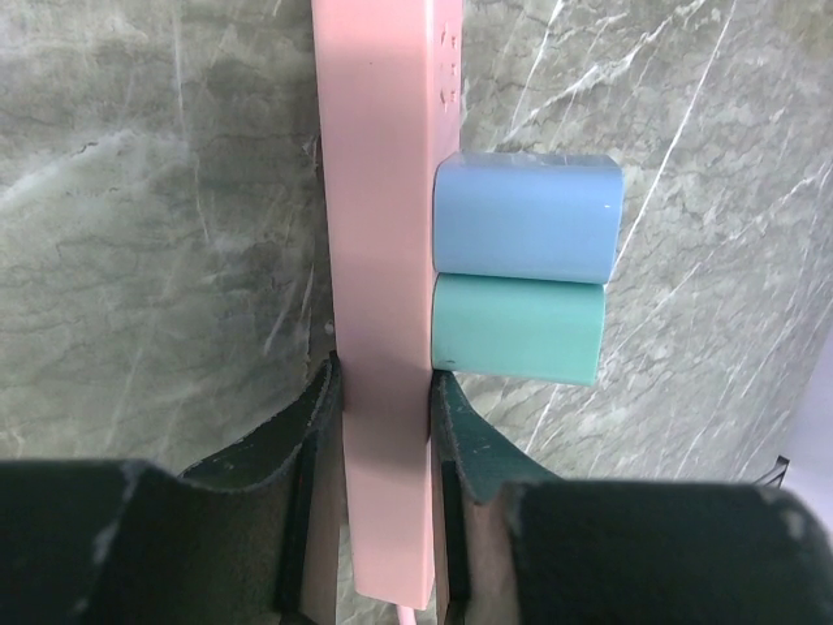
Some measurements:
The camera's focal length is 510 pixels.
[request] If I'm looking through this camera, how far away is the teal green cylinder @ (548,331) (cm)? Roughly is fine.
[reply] Approx. 12 centimetres
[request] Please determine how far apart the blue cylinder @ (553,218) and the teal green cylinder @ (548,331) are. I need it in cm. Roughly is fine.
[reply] Approx. 3 centimetres
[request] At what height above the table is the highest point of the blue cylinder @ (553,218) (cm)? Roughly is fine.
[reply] Approx. 8 centimetres
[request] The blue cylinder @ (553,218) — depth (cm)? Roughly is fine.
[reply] Approx. 11 centimetres
